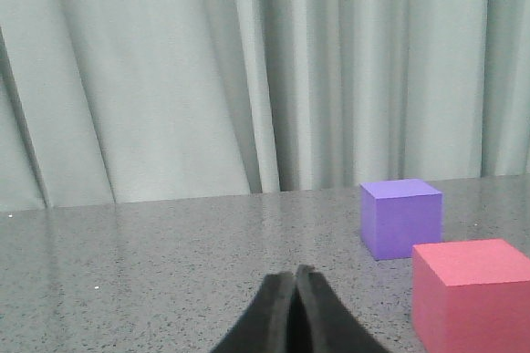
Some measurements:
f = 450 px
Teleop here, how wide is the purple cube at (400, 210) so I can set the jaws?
7.6 cm
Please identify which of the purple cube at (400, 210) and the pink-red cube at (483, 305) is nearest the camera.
the pink-red cube
